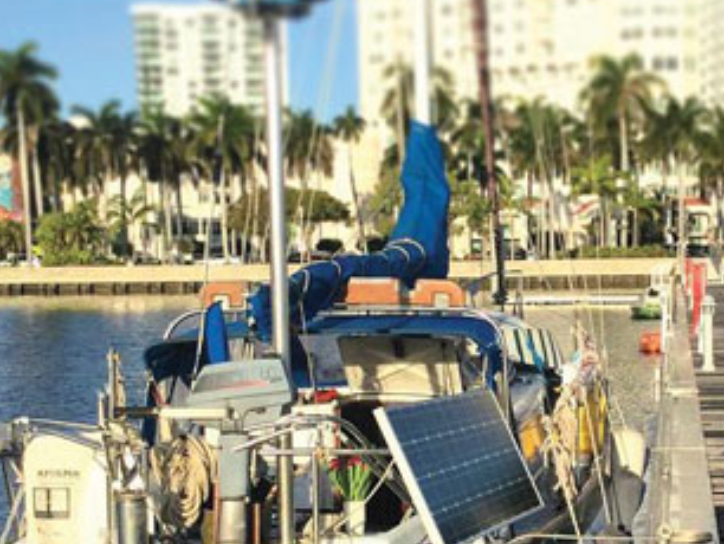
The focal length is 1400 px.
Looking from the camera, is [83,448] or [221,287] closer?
[83,448]

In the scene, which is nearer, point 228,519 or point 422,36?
point 228,519

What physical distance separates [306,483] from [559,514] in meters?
2.25

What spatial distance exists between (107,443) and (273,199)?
2.50 metres

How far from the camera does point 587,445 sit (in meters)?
15.0

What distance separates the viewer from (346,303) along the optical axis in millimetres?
14983

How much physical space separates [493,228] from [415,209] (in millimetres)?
1892

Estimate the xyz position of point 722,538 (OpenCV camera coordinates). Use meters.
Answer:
(2.92, 2.16, 11.01)

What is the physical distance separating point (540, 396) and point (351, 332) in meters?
2.76

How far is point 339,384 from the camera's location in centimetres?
1464

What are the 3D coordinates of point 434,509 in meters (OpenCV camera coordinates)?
(0.52, 1.72, 10.05)

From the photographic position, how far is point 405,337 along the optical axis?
14731mm

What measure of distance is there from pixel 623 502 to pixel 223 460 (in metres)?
8.96

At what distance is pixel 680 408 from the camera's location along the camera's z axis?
62.2 feet

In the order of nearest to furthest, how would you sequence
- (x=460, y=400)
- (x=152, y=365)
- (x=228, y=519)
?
(x=228, y=519) → (x=460, y=400) → (x=152, y=365)

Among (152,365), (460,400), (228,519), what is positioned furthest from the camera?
(152,365)

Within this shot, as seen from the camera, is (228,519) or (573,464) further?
(573,464)

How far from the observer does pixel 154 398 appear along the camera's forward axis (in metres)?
13.6

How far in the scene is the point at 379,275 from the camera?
15.9 meters

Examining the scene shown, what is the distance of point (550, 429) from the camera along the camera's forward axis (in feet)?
43.3

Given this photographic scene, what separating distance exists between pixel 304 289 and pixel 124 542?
4971mm

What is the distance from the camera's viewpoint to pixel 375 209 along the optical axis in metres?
26.3

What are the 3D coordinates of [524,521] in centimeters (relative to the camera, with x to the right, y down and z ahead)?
(134, 207, 1146)
